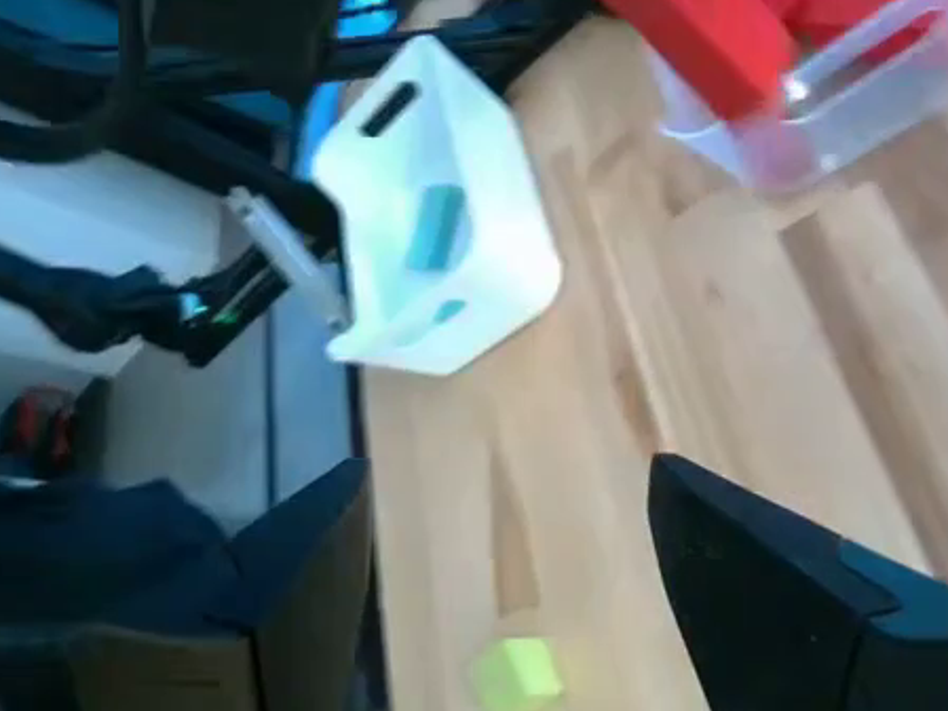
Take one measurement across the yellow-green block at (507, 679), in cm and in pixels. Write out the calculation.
Actual size ≈ 4.1 cm
Opposite edges: (478, 689), (554, 664)
Size in pixels = √((554 − 478)² + (689 − 664)²) = 80 px
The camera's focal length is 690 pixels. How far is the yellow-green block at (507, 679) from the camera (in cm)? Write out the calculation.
Depth = focal length × actual size ÷ size in pixels = 690 × 4.1 ÷ 80 = 35.4 cm
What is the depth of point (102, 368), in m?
3.50
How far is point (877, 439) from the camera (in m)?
0.27
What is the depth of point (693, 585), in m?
0.09
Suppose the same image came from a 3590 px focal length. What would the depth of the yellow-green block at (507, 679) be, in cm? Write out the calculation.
Depth = focal length × actual size ÷ size in pixels = 3590 × 4.1 ÷ 80 = 184.0 cm
